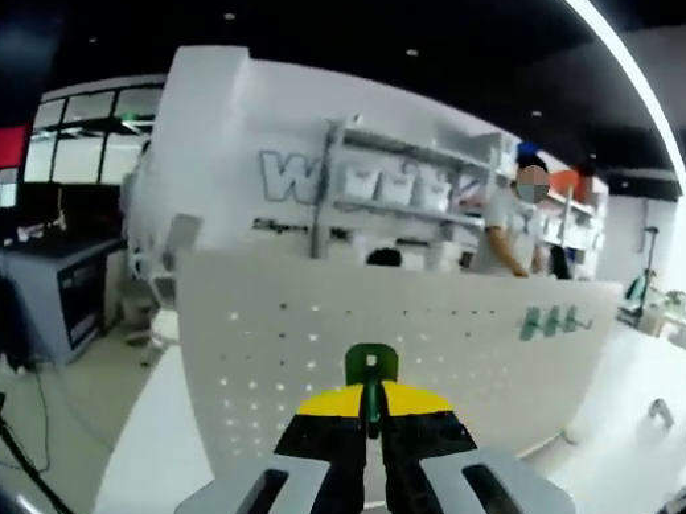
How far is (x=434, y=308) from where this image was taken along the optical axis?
0.245 m

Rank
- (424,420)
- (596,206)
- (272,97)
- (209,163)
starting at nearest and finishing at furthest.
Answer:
(424,420), (209,163), (272,97), (596,206)

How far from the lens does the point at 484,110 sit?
8.456ft

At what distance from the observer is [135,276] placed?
1811 mm

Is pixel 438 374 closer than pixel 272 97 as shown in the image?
Yes

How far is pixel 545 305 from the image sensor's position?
0.284 metres

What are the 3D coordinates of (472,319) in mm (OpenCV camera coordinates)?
(130, 64, 258)

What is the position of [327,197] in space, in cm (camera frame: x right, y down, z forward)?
(-12.3, -44.5, 208.1)

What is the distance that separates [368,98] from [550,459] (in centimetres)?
299.0

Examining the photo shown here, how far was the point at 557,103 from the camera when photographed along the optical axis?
77.68 inches

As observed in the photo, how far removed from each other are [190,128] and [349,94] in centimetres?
155.3

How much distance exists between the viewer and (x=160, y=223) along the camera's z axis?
6.827 feet

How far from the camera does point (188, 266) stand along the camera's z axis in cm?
19.6

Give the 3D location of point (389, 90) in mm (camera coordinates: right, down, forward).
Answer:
(453, -1745, 2549)

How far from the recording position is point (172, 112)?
6.287 ft

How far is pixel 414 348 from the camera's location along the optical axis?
24.9cm

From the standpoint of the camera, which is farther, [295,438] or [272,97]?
[272,97]

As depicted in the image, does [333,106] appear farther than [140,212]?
Yes

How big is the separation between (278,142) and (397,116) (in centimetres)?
124.2

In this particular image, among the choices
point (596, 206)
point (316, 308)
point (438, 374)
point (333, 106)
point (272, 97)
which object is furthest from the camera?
point (596, 206)

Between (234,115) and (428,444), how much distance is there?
2.752 metres

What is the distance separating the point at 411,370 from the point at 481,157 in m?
3.010

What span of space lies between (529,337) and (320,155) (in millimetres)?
2550
